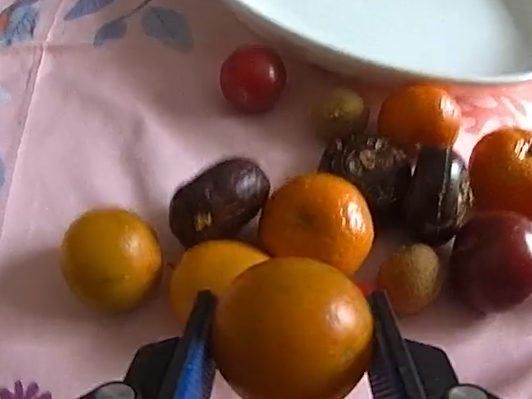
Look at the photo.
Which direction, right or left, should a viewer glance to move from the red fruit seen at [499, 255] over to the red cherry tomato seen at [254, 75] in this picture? Left
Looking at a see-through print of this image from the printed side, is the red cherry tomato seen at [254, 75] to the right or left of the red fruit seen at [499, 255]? Left
